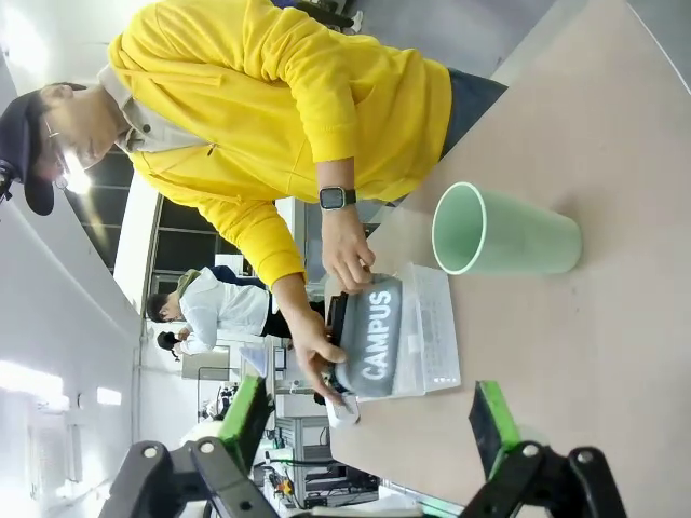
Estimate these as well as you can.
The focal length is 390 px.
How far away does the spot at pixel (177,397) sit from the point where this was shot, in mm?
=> I'd say 5141 mm.
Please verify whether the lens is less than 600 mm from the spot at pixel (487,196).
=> Yep.
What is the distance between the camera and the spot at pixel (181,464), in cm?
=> That's 9.4 cm.
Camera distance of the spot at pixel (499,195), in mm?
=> Roughly 344 mm.
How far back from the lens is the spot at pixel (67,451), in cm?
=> 233.5 cm from the camera.
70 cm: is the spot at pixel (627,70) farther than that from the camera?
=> Nope.
